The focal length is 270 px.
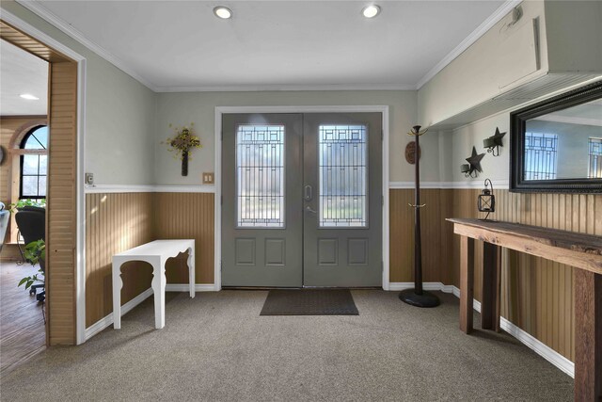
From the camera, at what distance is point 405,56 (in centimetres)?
252

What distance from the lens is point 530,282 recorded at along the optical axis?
2104 millimetres

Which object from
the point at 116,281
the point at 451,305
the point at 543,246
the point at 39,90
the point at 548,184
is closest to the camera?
the point at 543,246

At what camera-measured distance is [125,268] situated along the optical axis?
2742mm

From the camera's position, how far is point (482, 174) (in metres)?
2.66

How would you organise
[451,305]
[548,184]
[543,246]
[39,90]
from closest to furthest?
1. [543,246]
2. [548,184]
3. [451,305]
4. [39,90]

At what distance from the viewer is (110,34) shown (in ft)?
7.14

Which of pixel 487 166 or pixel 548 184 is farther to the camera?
pixel 487 166

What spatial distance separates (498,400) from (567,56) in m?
2.03

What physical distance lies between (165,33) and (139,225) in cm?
193

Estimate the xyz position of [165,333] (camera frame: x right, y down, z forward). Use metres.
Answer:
(-1.16, 1.14, 2.29)

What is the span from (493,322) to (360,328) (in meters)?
1.16

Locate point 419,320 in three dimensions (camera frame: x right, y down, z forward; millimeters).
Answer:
(1106, 1120, 2510)

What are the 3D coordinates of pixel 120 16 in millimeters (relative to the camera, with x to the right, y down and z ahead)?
(-1318, -1349, 1960)

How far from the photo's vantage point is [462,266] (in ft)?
7.66

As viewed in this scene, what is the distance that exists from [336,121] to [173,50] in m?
1.82

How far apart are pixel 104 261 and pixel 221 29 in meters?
2.25

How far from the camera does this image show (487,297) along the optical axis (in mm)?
2355

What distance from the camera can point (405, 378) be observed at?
68.4 inches

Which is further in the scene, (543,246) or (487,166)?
(487,166)

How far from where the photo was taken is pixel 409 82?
3127 mm

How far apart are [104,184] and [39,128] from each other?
13.4 feet

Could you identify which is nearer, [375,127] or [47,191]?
[47,191]
